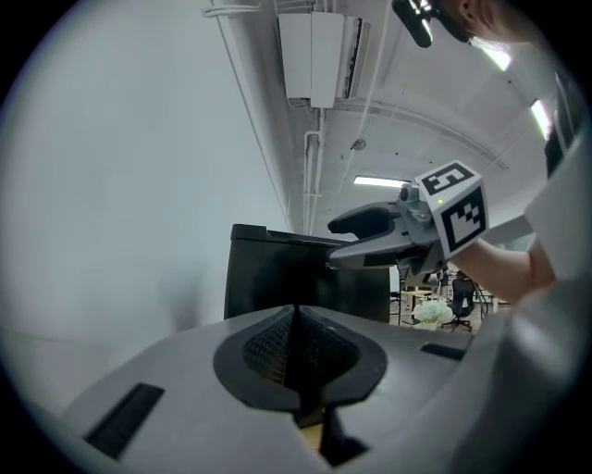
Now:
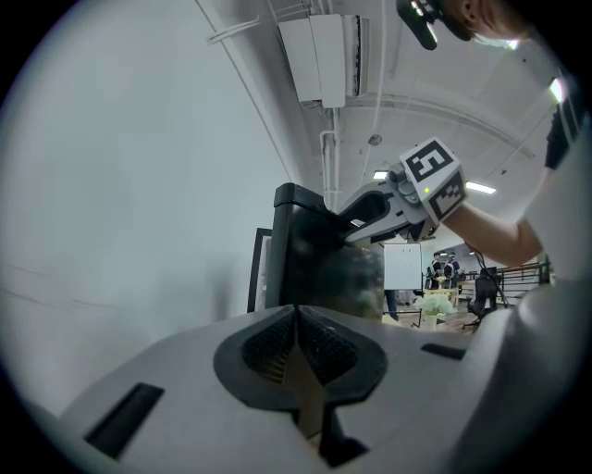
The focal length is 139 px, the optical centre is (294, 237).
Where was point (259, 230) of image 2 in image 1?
[234, 227]
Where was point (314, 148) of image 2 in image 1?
[296, 149]
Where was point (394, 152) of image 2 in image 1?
[377, 159]
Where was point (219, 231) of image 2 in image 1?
[185, 232]
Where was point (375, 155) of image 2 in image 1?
[357, 160]
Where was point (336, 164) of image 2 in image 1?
[318, 166]
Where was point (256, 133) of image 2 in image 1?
[239, 122]
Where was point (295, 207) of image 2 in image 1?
moved
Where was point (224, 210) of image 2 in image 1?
[193, 205]
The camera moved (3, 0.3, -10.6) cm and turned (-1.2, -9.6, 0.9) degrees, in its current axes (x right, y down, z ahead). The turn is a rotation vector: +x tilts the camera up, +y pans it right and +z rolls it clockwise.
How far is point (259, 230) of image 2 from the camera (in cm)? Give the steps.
Same point in image 1: (234, 227)
Lens distortion: small
Corrected for the turn = (234, 227) rotated by (1.2, 9.6, -0.9) degrees = (260, 225)
Shift in y = 225 − 230 = -5 px, too small to triangulate
Depth ≈ 40.6 cm
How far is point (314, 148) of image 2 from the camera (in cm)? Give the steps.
Same point in image 1: (296, 149)
Lens distortion: too large to triangulate
Depth ≈ 234.5 cm
